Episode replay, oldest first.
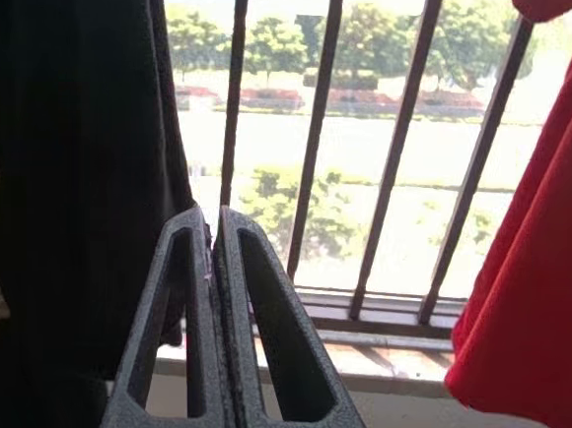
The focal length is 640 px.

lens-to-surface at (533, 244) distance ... 60.4cm
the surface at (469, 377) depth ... 66.4cm
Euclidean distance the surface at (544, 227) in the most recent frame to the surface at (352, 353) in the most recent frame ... 71.1cm
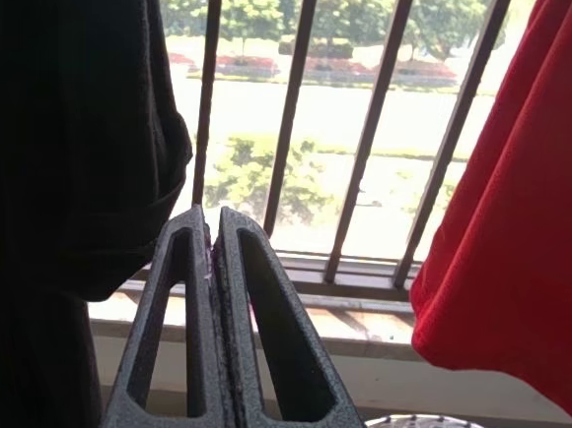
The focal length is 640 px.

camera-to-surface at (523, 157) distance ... 56.6cm
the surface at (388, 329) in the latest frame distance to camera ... 124.4cm
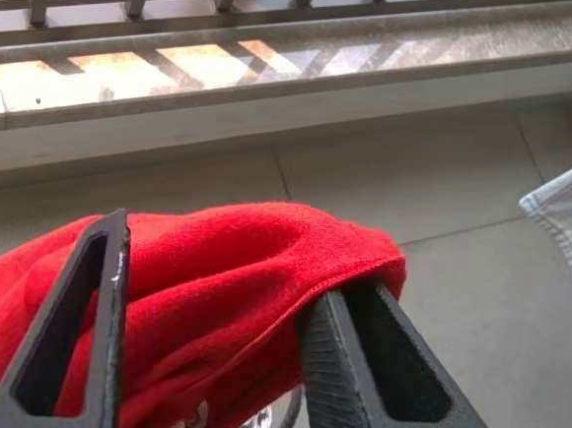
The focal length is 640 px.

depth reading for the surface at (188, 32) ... 92.7cm
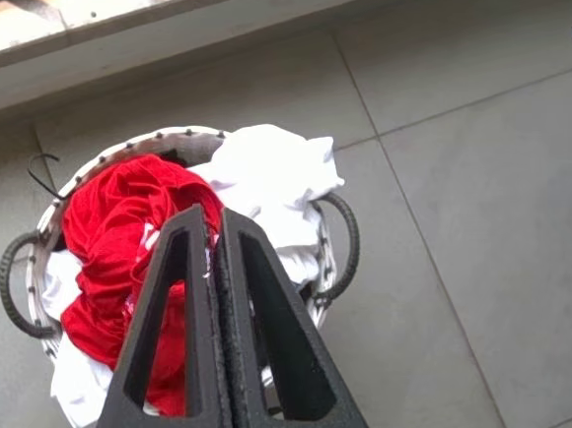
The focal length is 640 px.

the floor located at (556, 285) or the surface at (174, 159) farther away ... the floor located at (556, 285)
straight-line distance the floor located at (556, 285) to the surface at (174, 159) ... 82.2cm
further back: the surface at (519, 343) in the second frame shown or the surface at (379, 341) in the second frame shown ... the surface at (379, 341) in the second frame shown
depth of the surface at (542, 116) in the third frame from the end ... 55.8cm
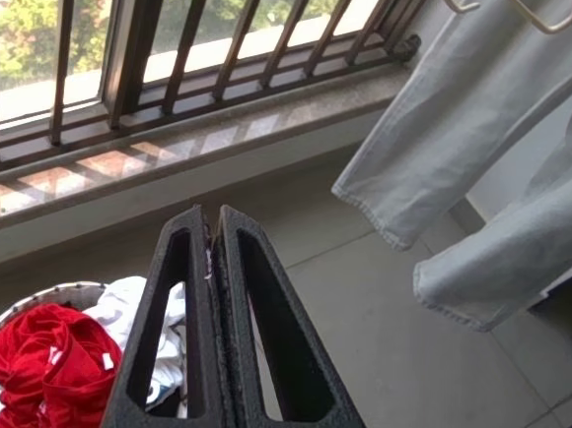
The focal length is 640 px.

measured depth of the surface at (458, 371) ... 171.1cm
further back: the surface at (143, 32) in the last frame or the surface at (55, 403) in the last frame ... the surface at (143, 32) in the last frame
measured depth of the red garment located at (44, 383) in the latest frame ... 87.3cm
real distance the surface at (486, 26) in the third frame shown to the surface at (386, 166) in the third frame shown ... 30.5cm
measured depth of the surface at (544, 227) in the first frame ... 59.8cm
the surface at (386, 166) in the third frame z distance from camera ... 136.8cm
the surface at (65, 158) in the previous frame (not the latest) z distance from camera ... 113.1cm
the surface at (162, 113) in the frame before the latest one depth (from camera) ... 119.5cm
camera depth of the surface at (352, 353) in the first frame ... 125.6cm
